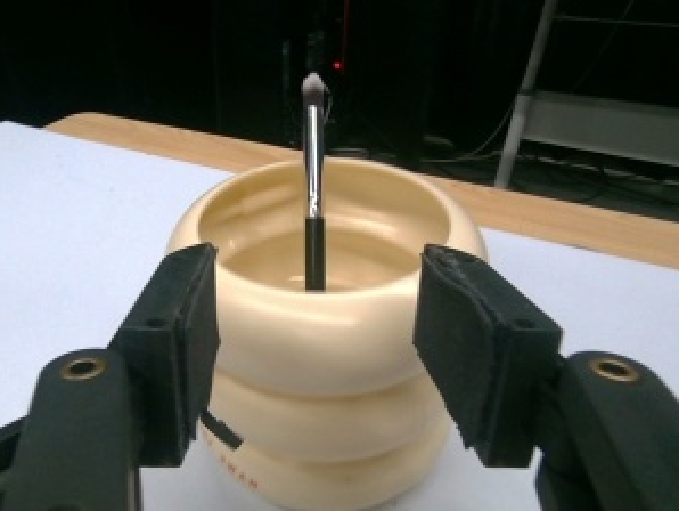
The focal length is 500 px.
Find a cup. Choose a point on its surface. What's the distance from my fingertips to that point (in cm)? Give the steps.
Where the fingertips would meet: at (318, 311), depth ≈ 11.2 cm
Cup: at (333, 343), depth ≈ 12.0 cm
Ahead = object depth − fingertip depth = 12.0 − 11.2 = 0.8 cm
Right of the fingertips ≈ 0.4 cm
Down from the fingertips ≈ 0.8 cm
Straight-line distance = √(ahead² + right² + down²) = √(0.8² + 0.4² + 0.8²) = 1.2 cm
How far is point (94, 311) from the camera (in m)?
0.276
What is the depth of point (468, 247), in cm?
13.6
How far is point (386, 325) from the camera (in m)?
0.122
